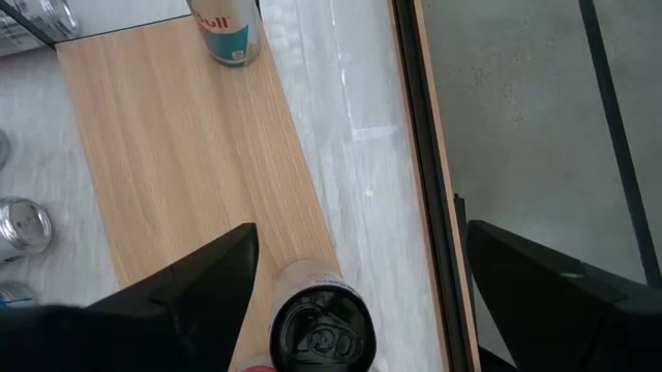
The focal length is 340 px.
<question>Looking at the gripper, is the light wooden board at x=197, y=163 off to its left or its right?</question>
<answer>Left, that's it.</answer>
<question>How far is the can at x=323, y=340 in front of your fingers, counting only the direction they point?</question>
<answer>About 3.0 cm along the axis.</answer>
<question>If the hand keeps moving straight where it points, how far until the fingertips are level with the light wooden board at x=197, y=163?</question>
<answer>21.3 cm.</answer>
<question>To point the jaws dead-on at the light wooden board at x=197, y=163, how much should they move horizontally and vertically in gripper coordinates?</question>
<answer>The gripper should go 13.6 cm left and 3.7 cm down.</answer>
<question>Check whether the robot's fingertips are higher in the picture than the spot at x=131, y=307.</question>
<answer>Yes.</answer>
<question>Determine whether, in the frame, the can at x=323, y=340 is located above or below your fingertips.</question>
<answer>In the frame, the can at x=323, y=340 is below the fingertips.</answer>
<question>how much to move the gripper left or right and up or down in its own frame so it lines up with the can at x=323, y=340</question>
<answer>To line the gripper up with the can at x=323, y=340 in its own frame, it should move 1.3 cm left and 7.2 cm down.</answer>
